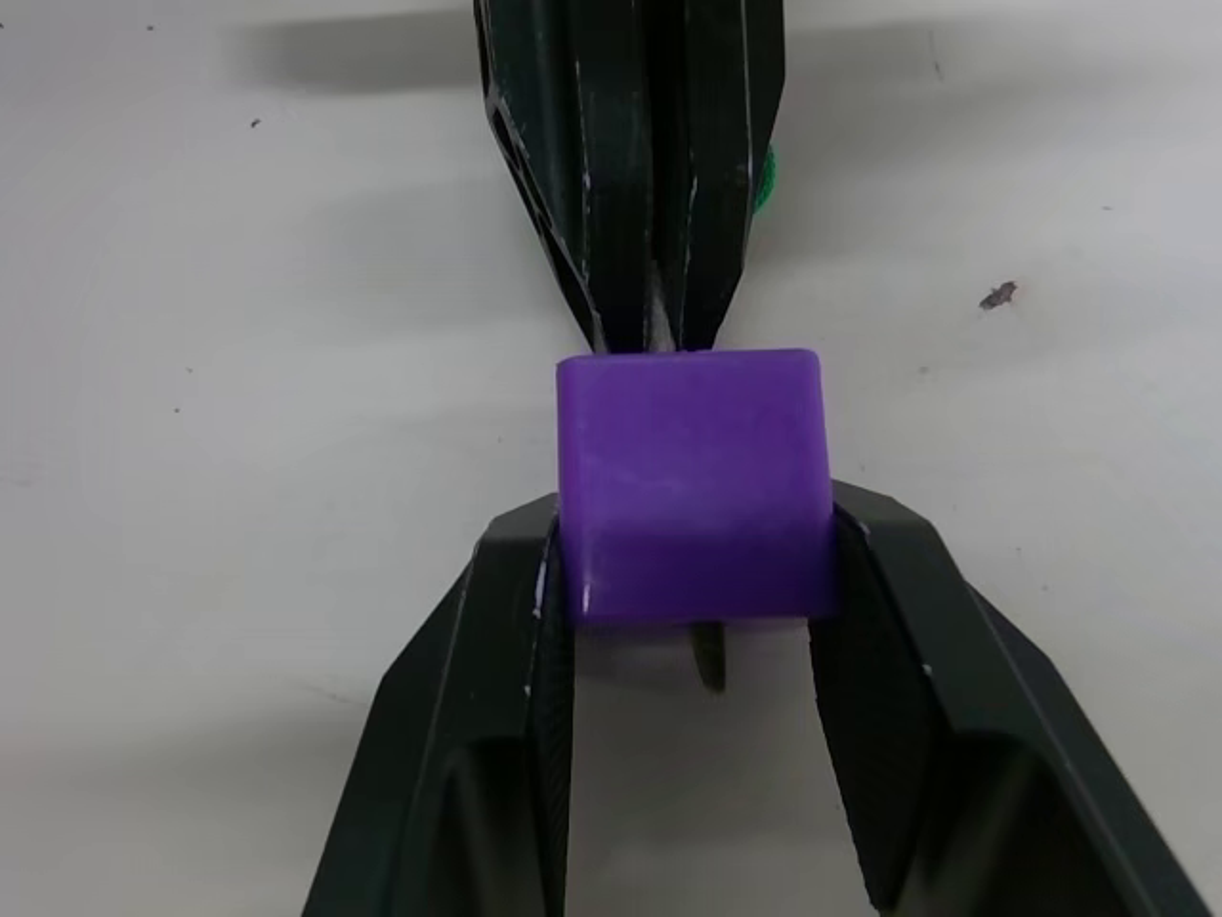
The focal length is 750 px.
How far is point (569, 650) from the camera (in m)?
0.08
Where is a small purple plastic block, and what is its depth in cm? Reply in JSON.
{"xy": [694, 453], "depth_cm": 7.9}
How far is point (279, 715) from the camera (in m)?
0.10
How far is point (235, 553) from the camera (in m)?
0.10
